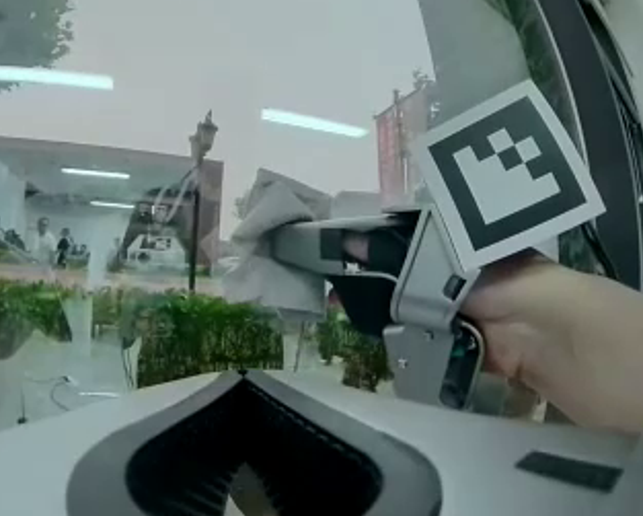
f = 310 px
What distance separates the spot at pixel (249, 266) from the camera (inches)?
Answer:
8 inches.
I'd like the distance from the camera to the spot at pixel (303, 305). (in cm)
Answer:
The depth is 21 centimeters.
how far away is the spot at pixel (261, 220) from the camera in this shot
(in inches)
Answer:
Approximately 8 inches.
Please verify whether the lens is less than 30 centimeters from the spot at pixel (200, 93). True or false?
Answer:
False
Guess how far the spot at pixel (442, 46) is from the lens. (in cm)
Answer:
Roughly 83 centimeters.
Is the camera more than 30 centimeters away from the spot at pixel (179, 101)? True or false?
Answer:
True
